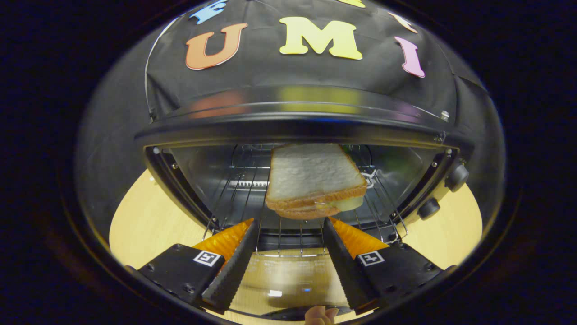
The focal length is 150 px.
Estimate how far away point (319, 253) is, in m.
0.18
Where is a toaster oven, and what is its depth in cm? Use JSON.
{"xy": [297, 122], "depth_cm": 6.1}
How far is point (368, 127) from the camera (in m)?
0.06
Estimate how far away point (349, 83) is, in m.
0.47
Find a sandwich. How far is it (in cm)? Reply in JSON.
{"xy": [313, 180], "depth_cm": 14.9}
